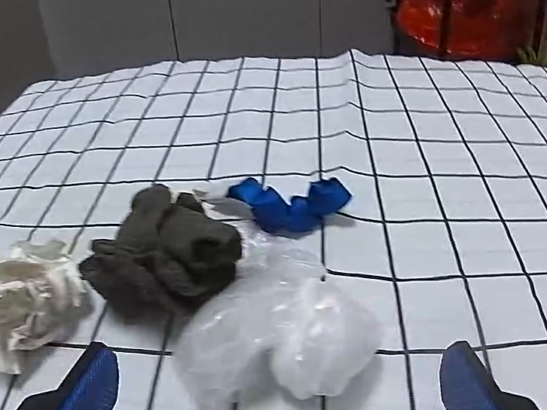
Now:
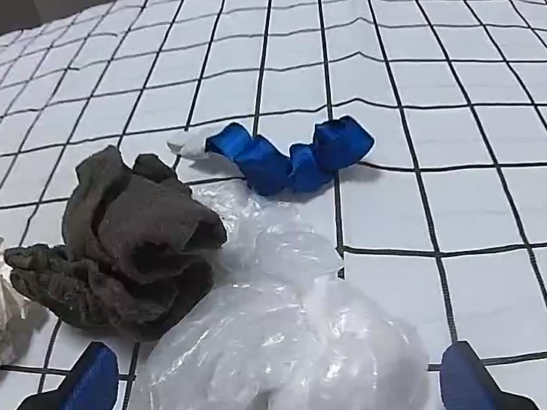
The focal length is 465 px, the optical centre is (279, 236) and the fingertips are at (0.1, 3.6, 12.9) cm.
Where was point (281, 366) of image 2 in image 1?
[283, 326]
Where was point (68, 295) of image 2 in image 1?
[137, 273]
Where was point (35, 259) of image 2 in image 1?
[116, 248]
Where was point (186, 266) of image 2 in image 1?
[219, 264]
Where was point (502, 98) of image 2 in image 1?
[456, 170]
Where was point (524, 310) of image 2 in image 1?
[457, 319]
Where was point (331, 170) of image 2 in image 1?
[320, 216]
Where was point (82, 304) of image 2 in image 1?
[147, 281]
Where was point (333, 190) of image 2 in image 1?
[319, 231]
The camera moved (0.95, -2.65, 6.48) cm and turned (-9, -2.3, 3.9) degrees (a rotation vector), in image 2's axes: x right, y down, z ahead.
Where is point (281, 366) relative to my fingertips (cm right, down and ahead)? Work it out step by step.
Match in image 1: (283, 326)
Lens distortion: small
Corrected for the turn = (283, 326) rotated by (9, 2.3, -3.9) degrees = (305, 251)
Shift in y = 251 - 366 = -115 px
Pixels from centre = 251 - 236 = 15 px
Depth = (focal length * move down - pixels from centre * move ahead) / shift = (465 * (-2.65) - 15 * 6.48) / (-115) = (-1232.25 - 97.2) / (-115) = -1329.45 / (-115) = 11.6 cm
Right of the camera = (x - centre x) * depth / focal length = (281 - 279) * 11.6 / 465 = 0.0 cm
Down from the camera = (y - centre y) * depth / focal length = (366 - 236) * 11.6 / 465 = 3.2 cm
Offset = (right, down, depth) - fingertips = (0.0, 3.2, 11.6) - (0.1, 3.6, 12.9) = (-0.1, -0.4, -1.3) cm
Between the fingers? yes
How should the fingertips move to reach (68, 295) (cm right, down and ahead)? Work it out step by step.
Match in image 1: (137, 273)
Lens distortion: too large to triangulate
Depth by eye ≈ 13.8 cm
Right of the camera ≈ -6.8 cm
Down from the camera ≈ 1.9 cm
Offset = (right, down, depth) - fingertips = (-6.8, 1.9, 13.8) - (0.1, 3.6, 12.9) = (-6.9, -1.7, 0.9) cm
Between the fingers? no
